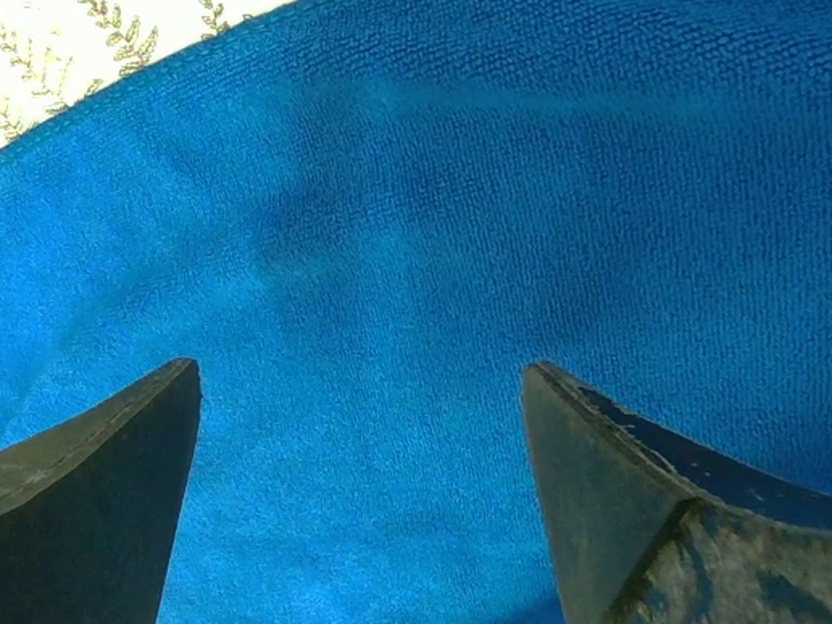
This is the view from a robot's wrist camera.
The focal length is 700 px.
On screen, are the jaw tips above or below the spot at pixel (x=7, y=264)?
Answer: below
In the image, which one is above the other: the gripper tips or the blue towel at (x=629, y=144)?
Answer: the blue towel at (x=629, y=144)
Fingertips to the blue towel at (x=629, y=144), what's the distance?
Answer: 3 in
